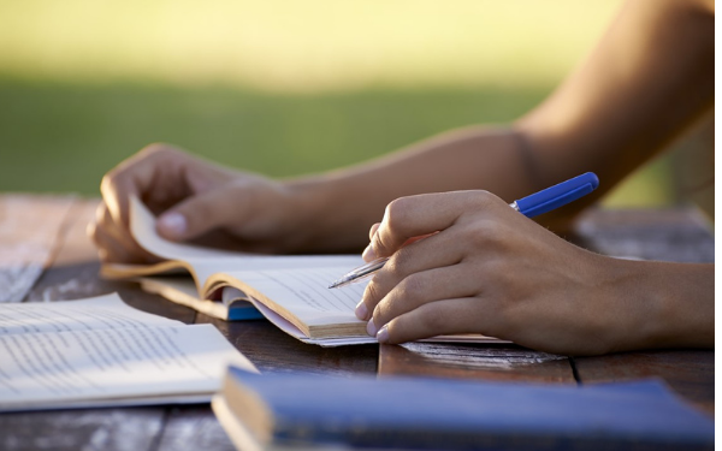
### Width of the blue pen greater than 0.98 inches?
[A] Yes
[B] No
B

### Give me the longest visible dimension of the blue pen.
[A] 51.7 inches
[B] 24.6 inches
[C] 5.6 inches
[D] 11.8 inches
C

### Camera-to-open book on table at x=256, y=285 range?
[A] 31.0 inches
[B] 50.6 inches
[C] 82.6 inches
A

